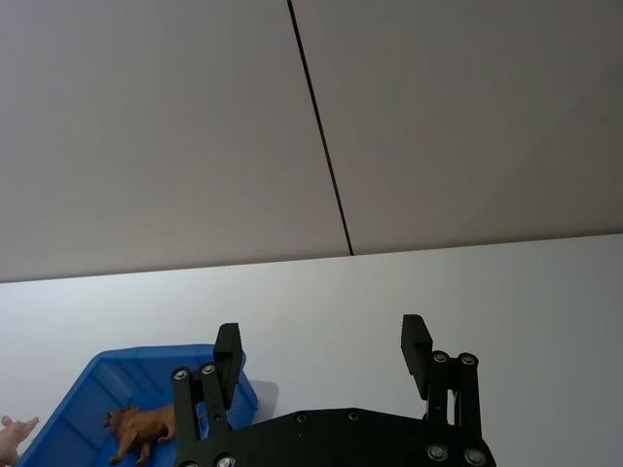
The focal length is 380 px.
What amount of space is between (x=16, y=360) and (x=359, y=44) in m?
0.640

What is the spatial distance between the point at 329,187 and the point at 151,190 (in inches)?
10.68

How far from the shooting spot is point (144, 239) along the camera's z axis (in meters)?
0.639

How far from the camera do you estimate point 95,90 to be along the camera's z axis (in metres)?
0.493

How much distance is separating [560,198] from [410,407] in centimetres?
30.9

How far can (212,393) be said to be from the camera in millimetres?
136

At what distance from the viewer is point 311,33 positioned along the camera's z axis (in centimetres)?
40.4

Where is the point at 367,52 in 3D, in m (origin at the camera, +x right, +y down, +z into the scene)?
(0.062, -0.193, 0.404)

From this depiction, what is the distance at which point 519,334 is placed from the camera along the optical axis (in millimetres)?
389

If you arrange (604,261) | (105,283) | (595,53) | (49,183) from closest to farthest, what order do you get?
1. (595,53)
2. (604,261)
3. (49,183)
4. (105,283)

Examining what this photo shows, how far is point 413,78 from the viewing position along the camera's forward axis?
0.411m

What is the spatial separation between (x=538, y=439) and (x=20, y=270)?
34.70 inches

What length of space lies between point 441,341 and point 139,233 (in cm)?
49.2

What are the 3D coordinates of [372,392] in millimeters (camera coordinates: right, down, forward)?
(62, 157, 377)

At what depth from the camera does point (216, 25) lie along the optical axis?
1.370 ft

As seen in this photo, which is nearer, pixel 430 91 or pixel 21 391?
pixel 430 91

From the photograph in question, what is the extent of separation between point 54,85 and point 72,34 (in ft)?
0.265

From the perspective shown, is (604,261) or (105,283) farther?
(105,283)

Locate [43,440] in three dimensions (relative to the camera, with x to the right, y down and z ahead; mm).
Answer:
(-238, 185, 341)

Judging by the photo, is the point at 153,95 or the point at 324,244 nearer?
the point at 153,95

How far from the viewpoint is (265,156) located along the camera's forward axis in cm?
50.3

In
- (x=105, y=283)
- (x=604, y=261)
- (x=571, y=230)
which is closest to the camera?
(x=604, y=261)

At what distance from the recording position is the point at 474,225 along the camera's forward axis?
50.3 centimetres
